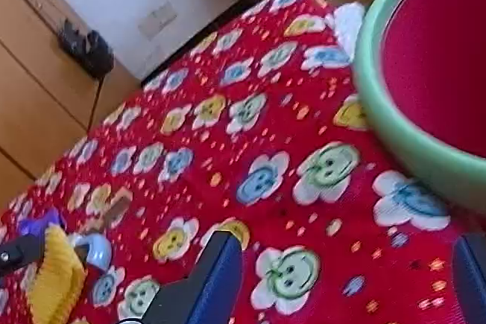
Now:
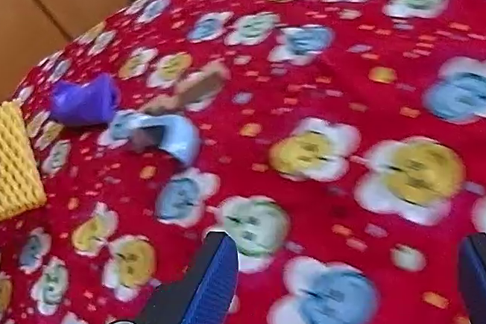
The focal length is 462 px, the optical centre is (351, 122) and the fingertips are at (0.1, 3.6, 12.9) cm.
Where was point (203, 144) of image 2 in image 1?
[117, 250]
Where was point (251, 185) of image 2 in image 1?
[142, 270]
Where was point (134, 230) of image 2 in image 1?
[80, 315]
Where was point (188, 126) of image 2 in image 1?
[104, 240]
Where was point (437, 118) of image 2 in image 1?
[239, 204]
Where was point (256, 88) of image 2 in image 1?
[148, 203]
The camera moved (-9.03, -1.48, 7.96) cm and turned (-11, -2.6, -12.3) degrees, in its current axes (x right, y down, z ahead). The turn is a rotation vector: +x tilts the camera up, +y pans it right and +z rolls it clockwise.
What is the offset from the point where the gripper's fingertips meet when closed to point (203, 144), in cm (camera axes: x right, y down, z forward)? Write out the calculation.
Match in image 1: (117, 250)
Lens distortion: too large to triangulate
Estimated depth: about 24.2 cm
Right of the camera: about -8.0 cm
Down from the camera: about 1.2 cm
Offset = (right, down, depth) - fingertips = (-8.0, 1.2, 24.2) - (0.1, 3.6, 12.9) = (-8.1, -2.4, 11.3) cm
Between the fingers? no
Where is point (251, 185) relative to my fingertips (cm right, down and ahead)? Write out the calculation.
Match in image 1: (142, 270)
Lens distortion: too large to triangulate
Estimated depth: about 20.6 cm
Right of the camera = (x - centre x) * depth / focal length = (251 - 351) * 20.6 / 462 = -4.5 cm
Down from the camera = (y - centre y) * depth / focal length = (185 - 122) * 20.6 / 462 = 2.8 cm
Offset = (right, down, depth) - fingertips = (-4.5, 2.8, 20.6) - (0.1, 3.6, 12.9) = (-4.6, -0.8, 7.7) cm
Between the fingers? no
